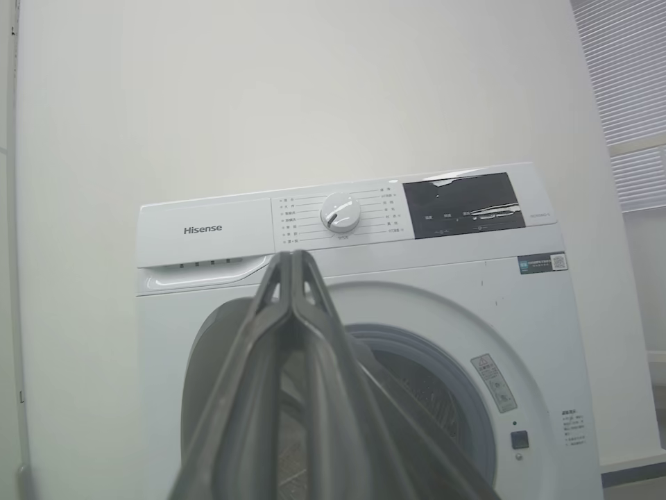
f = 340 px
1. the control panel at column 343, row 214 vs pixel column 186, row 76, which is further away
Pixel column 186, row 76 lies farther out.
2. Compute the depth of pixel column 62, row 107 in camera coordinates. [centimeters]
105.8 centimeters or so.
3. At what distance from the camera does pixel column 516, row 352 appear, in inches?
Its depth is about 18.7 inches.
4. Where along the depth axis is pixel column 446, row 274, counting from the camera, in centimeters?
48.0 centimeters or so.
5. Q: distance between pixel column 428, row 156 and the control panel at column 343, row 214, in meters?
0.729 meters
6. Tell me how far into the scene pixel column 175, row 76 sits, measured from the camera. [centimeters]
It's about 108.2 centimeters away.
